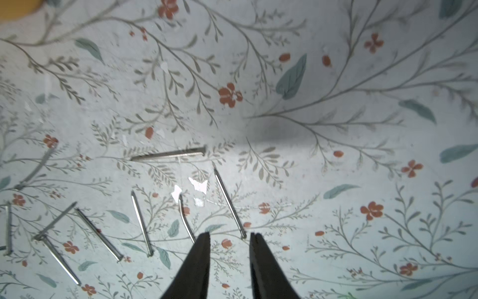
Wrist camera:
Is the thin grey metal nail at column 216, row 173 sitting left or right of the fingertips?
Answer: left
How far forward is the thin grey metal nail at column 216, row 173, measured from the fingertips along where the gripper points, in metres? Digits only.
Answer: 0.07
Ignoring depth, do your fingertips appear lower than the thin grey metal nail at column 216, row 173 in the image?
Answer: yes
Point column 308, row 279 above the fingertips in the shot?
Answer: no
